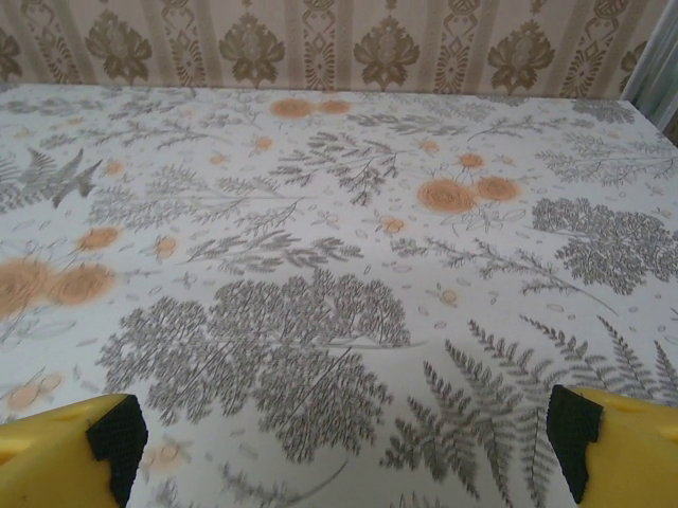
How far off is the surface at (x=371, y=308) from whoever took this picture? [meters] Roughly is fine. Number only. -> 0.23
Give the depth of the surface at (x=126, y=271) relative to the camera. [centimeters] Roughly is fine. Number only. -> 24
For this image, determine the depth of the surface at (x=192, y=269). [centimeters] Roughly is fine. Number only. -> 25
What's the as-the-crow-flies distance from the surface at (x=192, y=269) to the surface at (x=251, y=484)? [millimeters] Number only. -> 128
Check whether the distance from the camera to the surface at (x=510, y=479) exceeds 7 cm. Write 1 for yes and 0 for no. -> 1
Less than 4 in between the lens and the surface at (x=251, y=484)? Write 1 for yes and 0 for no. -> 0
